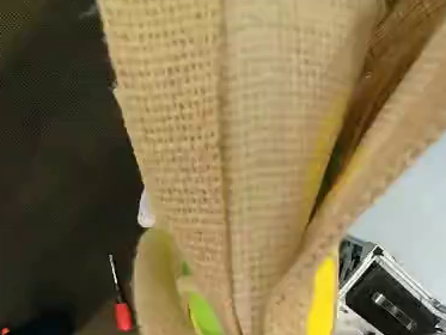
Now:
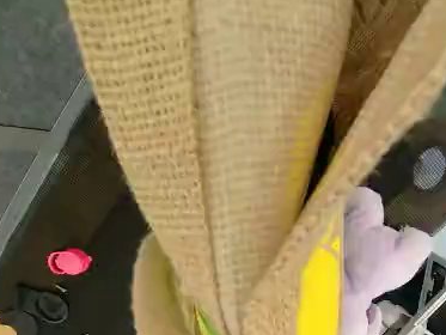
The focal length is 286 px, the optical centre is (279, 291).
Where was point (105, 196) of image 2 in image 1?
out of view
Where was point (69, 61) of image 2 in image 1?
out of view
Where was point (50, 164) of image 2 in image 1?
out of view
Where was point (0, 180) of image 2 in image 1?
out of view
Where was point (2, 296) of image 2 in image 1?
out of view
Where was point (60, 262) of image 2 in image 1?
out of view
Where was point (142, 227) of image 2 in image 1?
out of view
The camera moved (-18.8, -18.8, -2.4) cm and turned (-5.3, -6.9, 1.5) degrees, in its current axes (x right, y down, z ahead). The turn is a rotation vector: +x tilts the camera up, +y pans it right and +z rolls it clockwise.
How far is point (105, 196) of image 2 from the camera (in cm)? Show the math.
In image 1: out of view, so can't triangulate
Depth: about 53.1 cm
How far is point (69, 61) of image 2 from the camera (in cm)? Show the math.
In image 1: out of view, so can't triangulate
Depth: about 38.8 cm
